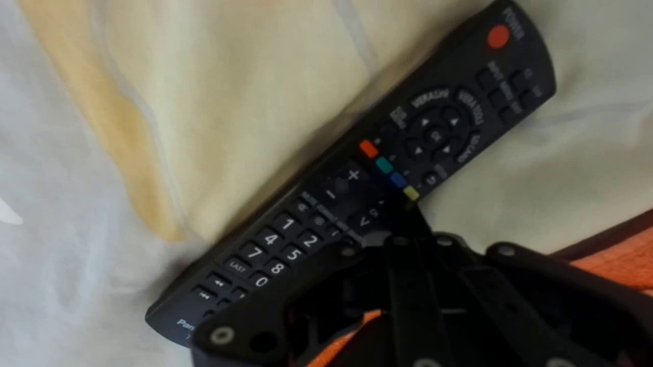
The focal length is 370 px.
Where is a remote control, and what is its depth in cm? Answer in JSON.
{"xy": [481, 83], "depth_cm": 14.5}
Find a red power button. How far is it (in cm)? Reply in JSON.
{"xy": [500, 33], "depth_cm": 13.8}
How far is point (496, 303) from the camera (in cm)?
8.9
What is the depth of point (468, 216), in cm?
18.0
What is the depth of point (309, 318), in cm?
10.4
